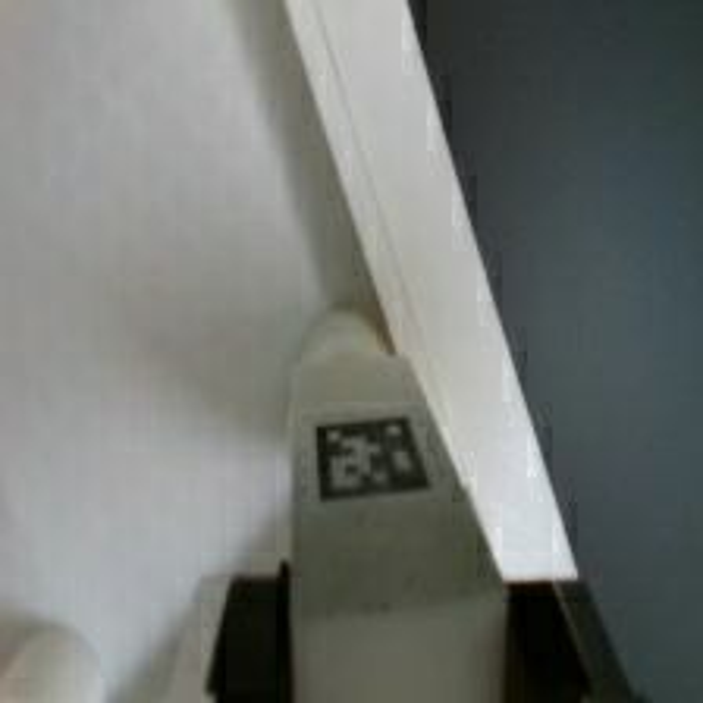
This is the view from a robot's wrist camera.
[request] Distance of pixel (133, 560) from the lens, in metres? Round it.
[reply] 0.16 metres
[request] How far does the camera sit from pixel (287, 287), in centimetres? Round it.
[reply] 16 centimetres
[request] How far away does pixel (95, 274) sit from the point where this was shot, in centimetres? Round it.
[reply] 15 centimetres
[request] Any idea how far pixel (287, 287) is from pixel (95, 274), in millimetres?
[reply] 59 millimetres
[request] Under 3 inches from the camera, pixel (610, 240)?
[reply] no
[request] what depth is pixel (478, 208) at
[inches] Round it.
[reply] 6 inches
